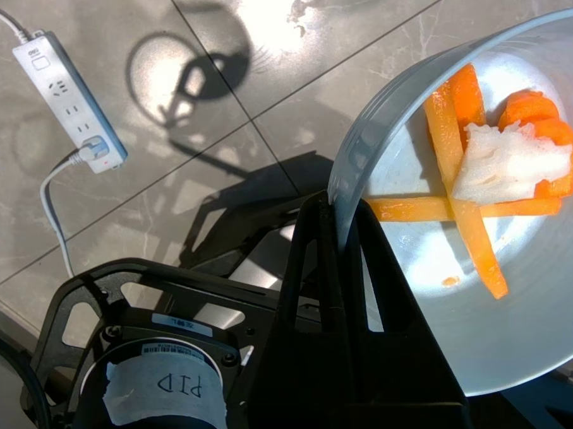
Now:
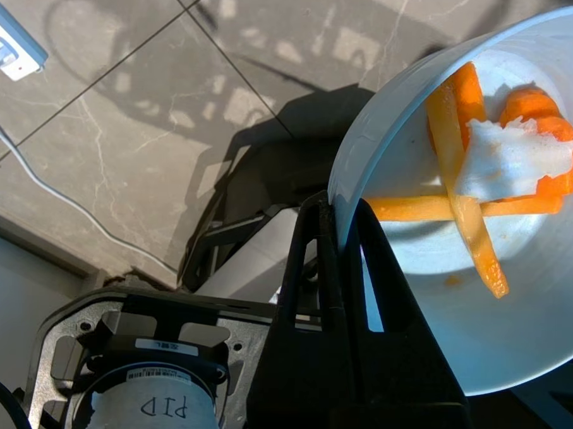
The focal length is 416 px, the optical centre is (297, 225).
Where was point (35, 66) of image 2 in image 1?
[116, 162]
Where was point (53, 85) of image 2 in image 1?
[122, 181]
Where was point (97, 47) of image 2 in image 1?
[171, 148]
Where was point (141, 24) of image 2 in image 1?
[212, 131]
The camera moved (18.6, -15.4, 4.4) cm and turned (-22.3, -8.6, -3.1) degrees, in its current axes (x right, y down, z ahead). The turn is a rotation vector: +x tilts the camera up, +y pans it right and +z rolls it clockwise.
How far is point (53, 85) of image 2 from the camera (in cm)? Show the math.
In image 1: (122, 181)
Lens distortion: small
With the camera's turn undone = (122, 181) rotated by (22.3, 8.6, 3.1) degrees = (182, -1)
Parallax in x = 182 - 53 = 129 px
Pixels from centre = 182 - 297 = -115 px
Depth = (focal length × move right - pixels from centre × move ahead) / parallax = (416 × 18.6 - (-115) × 4.4) / 129 = (7737.6 - (-506)) / 129 = 8243.6 / 129 = 63.9 cm
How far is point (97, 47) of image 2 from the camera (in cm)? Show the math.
In image 1: (171, 148)
Lens distortion: small
With the camera's turn undone = (171, 148) rotated by (22.3, 8.6, 3.1) degrees = (232, -43)
Parallax in x = 232 - 97 = 135 px
Pixels from centre = 232 - 297 = -65 px
Depth = (focal length × move right - pixels from centre × move ahead) / parallax = (416 × 18.6 - (-65) × 4.4) / 135 = (7737.6 - (-286)) / 135 = 8023.6 / 135 = 59.4 cm
